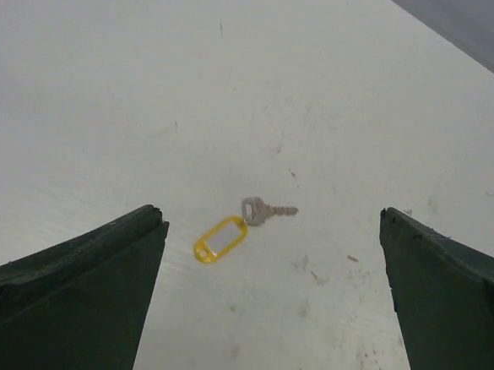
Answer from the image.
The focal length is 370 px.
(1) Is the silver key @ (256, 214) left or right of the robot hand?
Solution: Left.
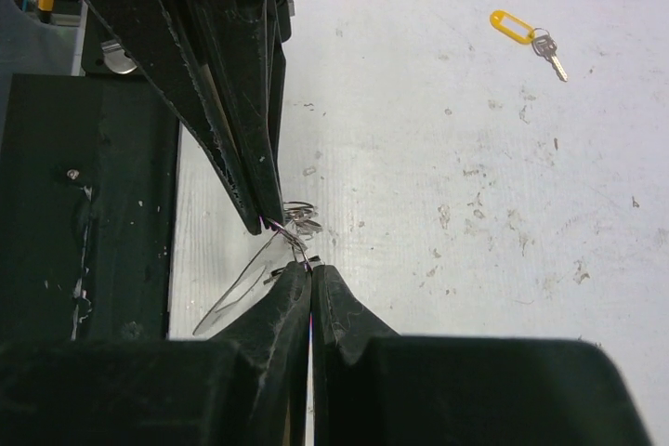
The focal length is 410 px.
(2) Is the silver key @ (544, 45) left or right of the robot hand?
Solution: Right.
